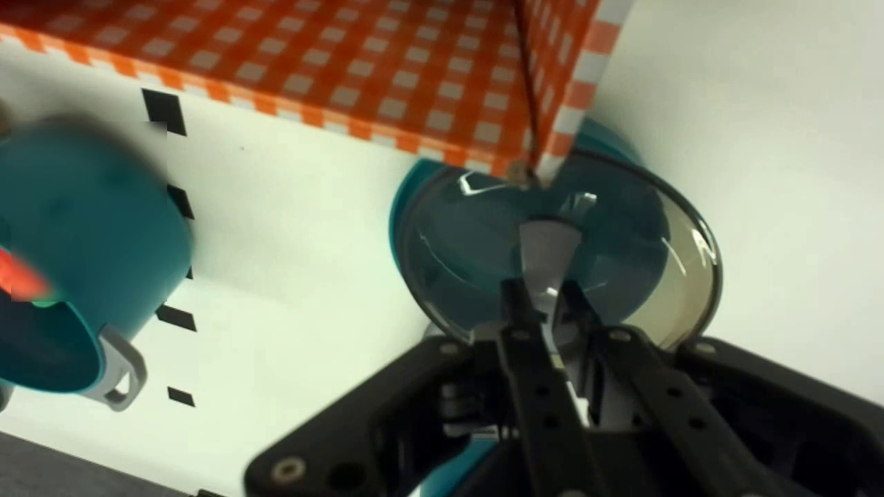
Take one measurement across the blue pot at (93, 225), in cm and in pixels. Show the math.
Actual size ≈ 13.5 cm
Opposite edges: (95, 128), (95, 399)
Apparent size = 399 - 128 = 271 px
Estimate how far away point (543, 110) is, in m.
0.114
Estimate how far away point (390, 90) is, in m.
0.121
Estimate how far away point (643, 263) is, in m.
0.171
